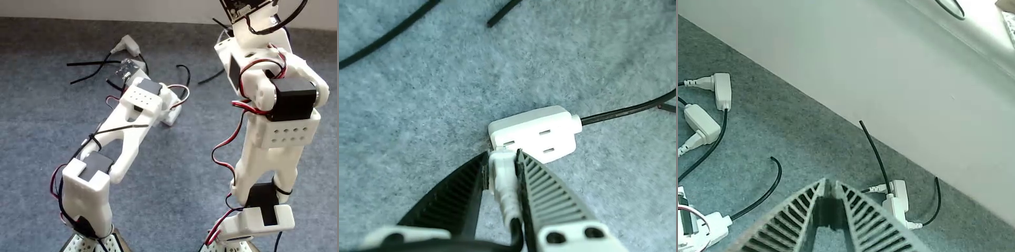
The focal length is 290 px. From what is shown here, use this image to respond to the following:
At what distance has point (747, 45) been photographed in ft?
1.60

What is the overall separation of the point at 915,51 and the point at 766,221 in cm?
33.2

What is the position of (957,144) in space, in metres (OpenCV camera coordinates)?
(0.177, 0.030, 0.466)

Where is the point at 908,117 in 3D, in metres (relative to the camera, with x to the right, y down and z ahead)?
(0.099, -0.014, 0.463)

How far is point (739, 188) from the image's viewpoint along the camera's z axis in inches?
15.08

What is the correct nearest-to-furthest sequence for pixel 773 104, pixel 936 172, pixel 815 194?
pixel 815 194 → pixel 773 104 → pixel 936 172

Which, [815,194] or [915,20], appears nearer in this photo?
[815,194]

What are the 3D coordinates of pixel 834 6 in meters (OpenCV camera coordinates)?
(-0.015, -0.154, 0.380)

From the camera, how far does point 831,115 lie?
1.680 ft

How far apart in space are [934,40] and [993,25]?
2.66 inches

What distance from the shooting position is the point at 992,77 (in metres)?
0.36

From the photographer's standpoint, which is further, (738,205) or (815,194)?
(738,205)

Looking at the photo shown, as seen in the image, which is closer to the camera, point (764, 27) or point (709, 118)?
point (709, 118)

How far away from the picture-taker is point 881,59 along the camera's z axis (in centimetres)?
40.9

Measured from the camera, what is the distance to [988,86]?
0.38 metres

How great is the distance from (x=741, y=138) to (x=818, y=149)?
4.54 inches

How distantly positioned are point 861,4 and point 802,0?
0.08m

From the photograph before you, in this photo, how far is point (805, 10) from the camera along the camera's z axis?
402 mm

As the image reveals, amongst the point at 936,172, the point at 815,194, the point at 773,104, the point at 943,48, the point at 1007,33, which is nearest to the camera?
the point at 815,194

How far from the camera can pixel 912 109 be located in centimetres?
45.0

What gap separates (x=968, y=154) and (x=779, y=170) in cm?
29.8

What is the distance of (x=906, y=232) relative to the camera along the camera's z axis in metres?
0.09

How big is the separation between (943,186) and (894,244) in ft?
1.55
